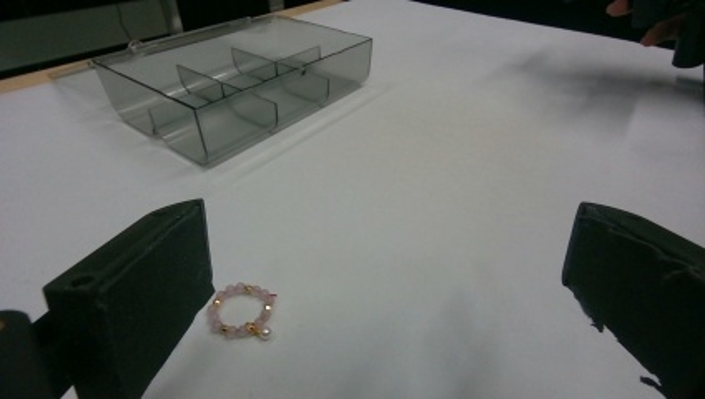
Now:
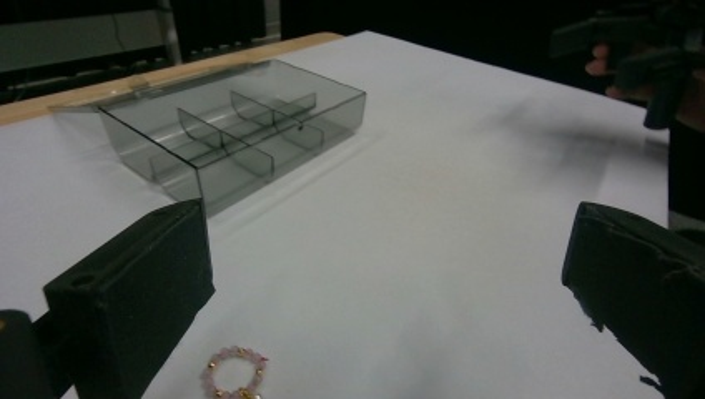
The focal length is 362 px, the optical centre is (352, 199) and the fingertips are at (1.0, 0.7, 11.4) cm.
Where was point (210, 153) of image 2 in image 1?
[211, 103]
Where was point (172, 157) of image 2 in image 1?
[170, 102]
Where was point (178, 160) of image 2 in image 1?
[177, 105]
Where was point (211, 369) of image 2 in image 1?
[217, 305]
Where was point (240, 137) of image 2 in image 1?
[242, 88]
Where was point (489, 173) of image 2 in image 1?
[507, 118]
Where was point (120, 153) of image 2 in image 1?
[120, 111]
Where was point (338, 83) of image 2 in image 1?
[341, 32]
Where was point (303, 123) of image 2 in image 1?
[306, 67]
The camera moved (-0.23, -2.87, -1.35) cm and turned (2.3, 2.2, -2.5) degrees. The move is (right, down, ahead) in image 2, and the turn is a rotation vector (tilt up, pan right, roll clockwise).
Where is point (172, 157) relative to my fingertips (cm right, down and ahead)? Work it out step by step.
Same point in image 1: (170, 102)
Lens distortion: small
Corrected for the turn = (170, 102) rotated by (-2.3, -2.2, 2.5) degrees = (158, 107)
Parallax in y = 107 - 157 = -50 px
Pixels from centre = 107 - 199 = -92 px
Depth = (focal length * move down - pixels from centre * move ahead) / parallax = (362 * (-2.87) - (-92) * (-1.35)) / (-50) = (-1038.94 - 124.2) / (-50) = -1163.14 / (-50) = 23.3 cm
Right of the camera = (x - centre x) * depth / focal length = (172 - 352) * 23.3 / 362 = -11.6 cm
Down from the camera = (y - centre y) * depth / focal length = (157 - 199) * 23.3 / 362 = -2.7 cm
Offset = (right, down, depth) - fingertips = (-11.6, -2.7, 23.3) - (1.0, 0.7, 11.4) = (-12.6, -3.4, 11.9) cm
Between the fingers? no
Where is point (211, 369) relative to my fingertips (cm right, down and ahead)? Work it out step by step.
Same point in image 1: (217, 305)
Lens distortion: small
Corrected for the turn = (217, 305) rotated by (-2.3, -2.2, 2.5) degrees = (194, 316)
Parallax in y = 316 - 369 = -53 px
Pixels from centre = 316 - 199 = 117 px
Depth = (focal length * move down - pixels from centre * move ahead) / parallax = (362 * (-2.87) - 117 * (-1.35)) / (-53) = (-1038.94 - (-157.95)) / (-53) = -880.99 / (-53) = 16.6 cm
Right of the camera = (x - centre x) * depth / focal length = (211 - 352) * 16.6 / 362 = -6.5 cm
Down from the camera = (y - centre y) * depth / focal length = (369 - 199) * 16.6 / 362 = 7.8 cm
Offset = (right, down, depth) - fingertips = (-6.5, 7.8, 16.6) - (1.0, 0.7, 11.4) = (-7.5, 7.1, 5.2) cm
Between the fingers? no
